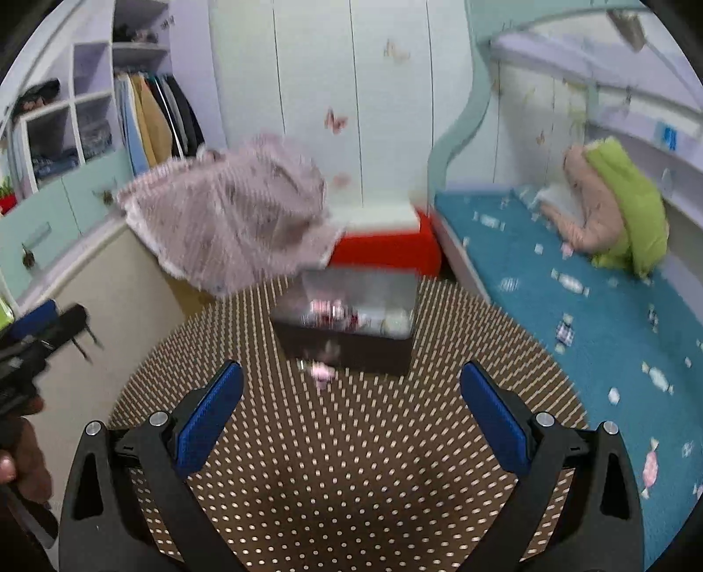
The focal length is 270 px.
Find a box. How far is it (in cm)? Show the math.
Position in the image: (340, 316)
Edge pixels: (337, 366), (349, 267)
Apparent size = √((349 - 337)² + (366 - 267)²) = 100 px
True size ≈ 11.3 cm
Distance = focal length · true size / apparent size = 270 · 11.3 / 100 = 30.5 cm
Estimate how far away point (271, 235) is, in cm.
103.4
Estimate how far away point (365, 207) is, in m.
1.457
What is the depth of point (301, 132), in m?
1.267
